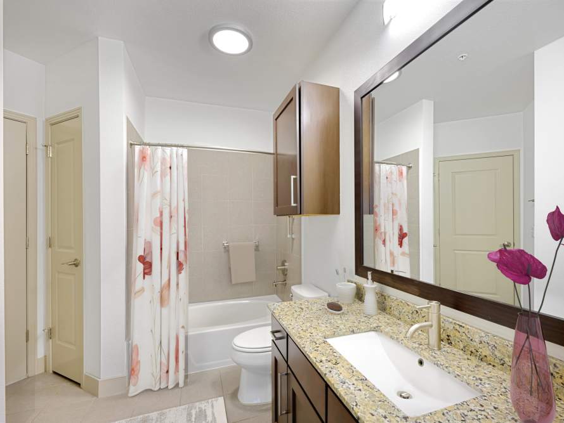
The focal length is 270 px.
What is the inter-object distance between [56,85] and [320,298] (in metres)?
2.72

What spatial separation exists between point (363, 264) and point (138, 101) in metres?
2.51

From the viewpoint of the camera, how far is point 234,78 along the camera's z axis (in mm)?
2563

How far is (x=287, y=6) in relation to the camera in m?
1.67

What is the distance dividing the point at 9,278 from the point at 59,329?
1.82 feet

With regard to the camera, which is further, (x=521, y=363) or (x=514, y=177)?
(x=514, y=177)

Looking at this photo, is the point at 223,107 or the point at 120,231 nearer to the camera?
the point at 120,231

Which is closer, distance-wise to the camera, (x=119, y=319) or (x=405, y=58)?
(x=405, y=58)

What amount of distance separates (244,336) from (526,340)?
1809mm

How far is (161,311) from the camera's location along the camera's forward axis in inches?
85.8

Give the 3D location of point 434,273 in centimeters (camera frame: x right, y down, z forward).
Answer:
(60, 24, 105)

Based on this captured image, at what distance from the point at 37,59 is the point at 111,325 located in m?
2.25

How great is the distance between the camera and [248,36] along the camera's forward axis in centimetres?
194

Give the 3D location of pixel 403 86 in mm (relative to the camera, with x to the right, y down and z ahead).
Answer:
(557, -568, 1223)

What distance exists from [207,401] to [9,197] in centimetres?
221

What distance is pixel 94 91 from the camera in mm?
2067

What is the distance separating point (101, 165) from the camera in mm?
2057

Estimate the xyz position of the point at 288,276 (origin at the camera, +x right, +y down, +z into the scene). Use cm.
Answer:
(8, 70, 295)

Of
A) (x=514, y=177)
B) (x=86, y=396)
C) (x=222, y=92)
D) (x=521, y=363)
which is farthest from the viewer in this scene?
(x=222, y=92)

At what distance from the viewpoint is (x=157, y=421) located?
1781 mm

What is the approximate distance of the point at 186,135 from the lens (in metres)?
3.10

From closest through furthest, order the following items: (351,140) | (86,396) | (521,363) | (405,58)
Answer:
(521,363) < (405,58) < (351,140) < (86,396)

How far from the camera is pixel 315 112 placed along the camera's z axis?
1.73 m
